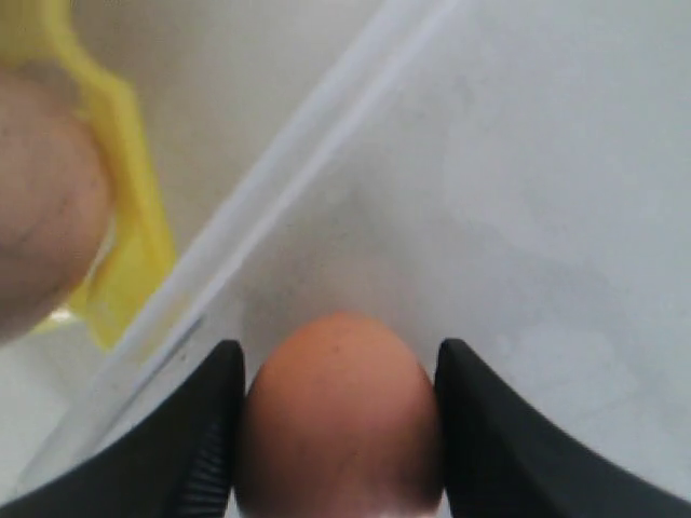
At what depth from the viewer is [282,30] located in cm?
11.7

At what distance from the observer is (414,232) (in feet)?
0.415

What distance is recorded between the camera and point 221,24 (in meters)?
0.117

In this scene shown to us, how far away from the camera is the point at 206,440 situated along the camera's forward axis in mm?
88

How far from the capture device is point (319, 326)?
0.109 meters

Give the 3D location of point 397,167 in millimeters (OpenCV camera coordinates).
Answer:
(12, -16, 123)

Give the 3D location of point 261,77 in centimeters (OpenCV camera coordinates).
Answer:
(-1.8, -3.6, 12.0)

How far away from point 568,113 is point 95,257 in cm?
9.9

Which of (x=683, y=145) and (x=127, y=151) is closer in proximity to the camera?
(x=127, y=151)

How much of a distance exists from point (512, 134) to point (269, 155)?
55 millimetres

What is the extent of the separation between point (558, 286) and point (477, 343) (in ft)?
0.078

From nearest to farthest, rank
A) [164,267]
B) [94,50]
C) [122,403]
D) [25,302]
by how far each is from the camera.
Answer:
[25,302] → [164,267] → [94,50] → [122,403]

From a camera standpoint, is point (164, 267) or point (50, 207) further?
point (164, 267)

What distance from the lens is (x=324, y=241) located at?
12.9cm

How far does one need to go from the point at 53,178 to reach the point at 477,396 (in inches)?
2.98

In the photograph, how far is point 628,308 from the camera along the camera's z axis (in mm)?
128

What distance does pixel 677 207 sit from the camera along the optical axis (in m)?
0.121

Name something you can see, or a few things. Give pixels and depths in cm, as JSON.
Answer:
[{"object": "box wall", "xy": [314, 141], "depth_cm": 12.3}]
